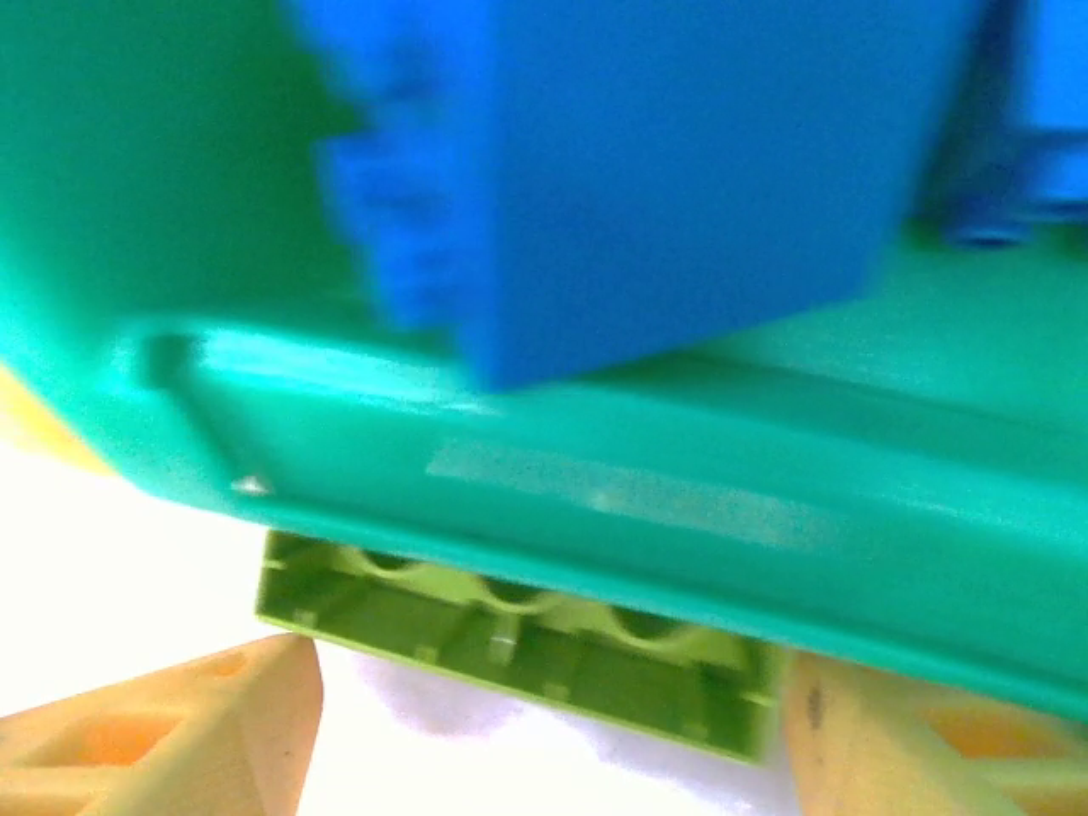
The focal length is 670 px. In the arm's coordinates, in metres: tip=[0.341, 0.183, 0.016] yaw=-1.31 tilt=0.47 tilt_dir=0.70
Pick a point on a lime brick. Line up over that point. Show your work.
Lime brick: at (512, 657)
Going straight down, the gripper lands at: (548, 667)
Offset right in the image ≈ -0.002 m
Offset up in the image ≈ 0.005 m
Image right, in the arm's axes = (cos(yaw), sin(yaw)) = (cos(-1.31), sin(-1.31)) = (0.258, -0.966)
Image up, in the arm's axes = (-sin(yaw), cos(yaw)) = (0.966, 0.258)
Move = offset right · image right + offset up · image up = -0.002 · (0.258, -0.966) + 0.005 · (0.966, 0.258) = (0.004, 0.003) m
Goal = tip + move = (0.341, 0.183) + (0.004, 0.003) = (0.345, 0.186) m
Distance to move = √(0.004² + 0.003²) = 0.005 m
Already lined up (within 0.02 m)? 0.005 < 0.02, so yes
